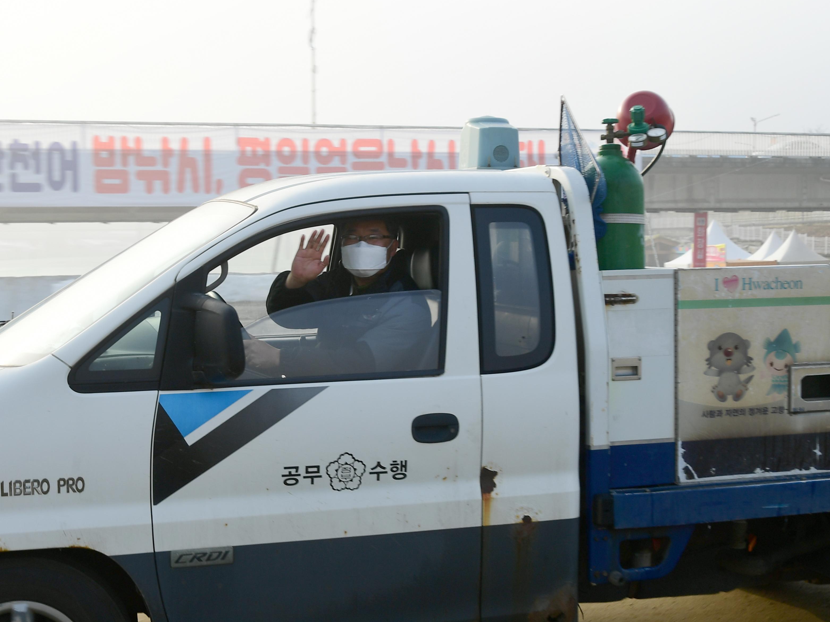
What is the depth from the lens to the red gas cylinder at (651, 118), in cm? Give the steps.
Opposite edges: (645, 90), (645, 150)
Physical size across the view ≈ 29.3 cm
Size in pixels = 150 - 90 = 60 px
Focal length ≈ 820 px
Distance from the camera = focal length * physical size / size in pixels = 820 * 29.3 / 60 = 400.4 cm
